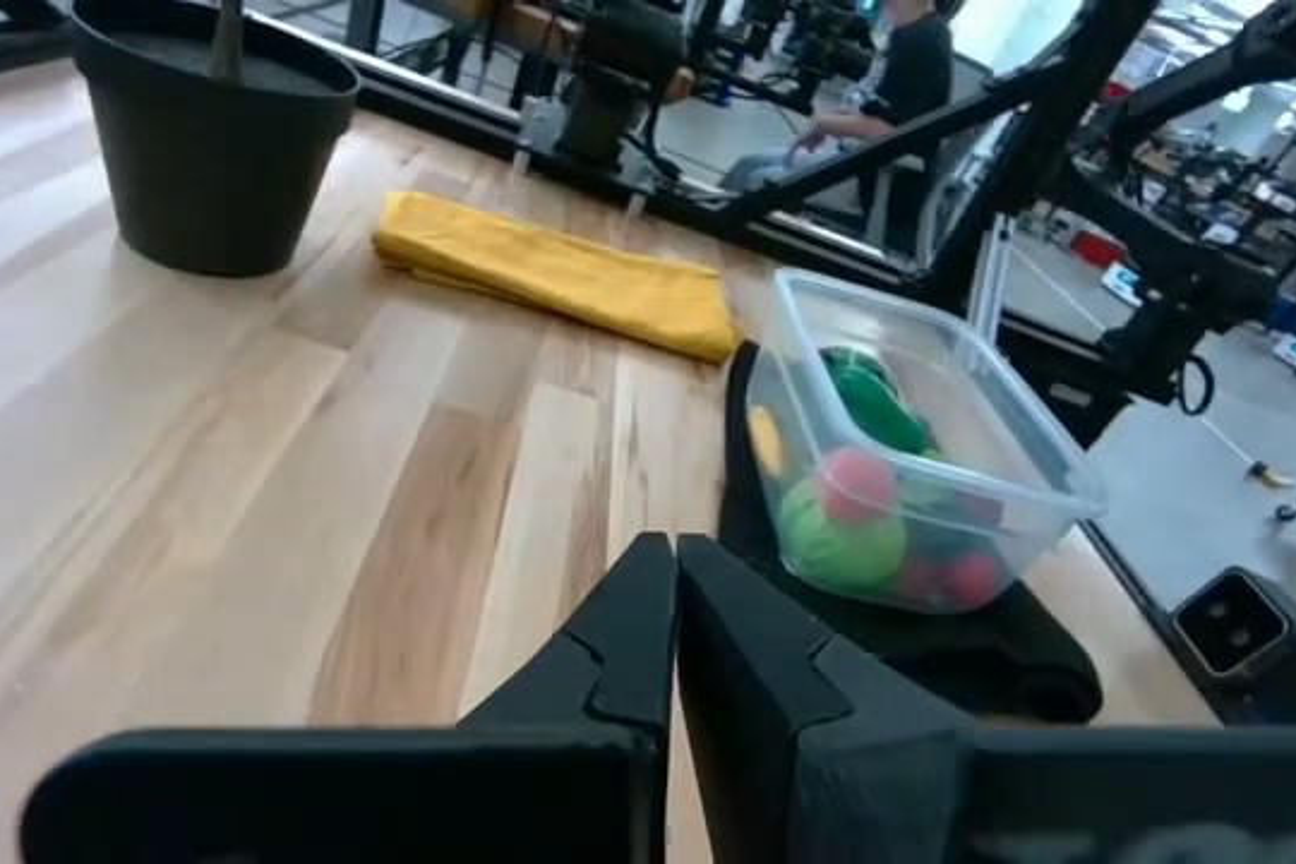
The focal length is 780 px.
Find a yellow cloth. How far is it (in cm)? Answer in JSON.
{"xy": [649, 298], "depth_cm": 52.0}
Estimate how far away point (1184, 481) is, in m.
3.313
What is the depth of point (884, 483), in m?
0.288
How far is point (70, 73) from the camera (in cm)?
51.0
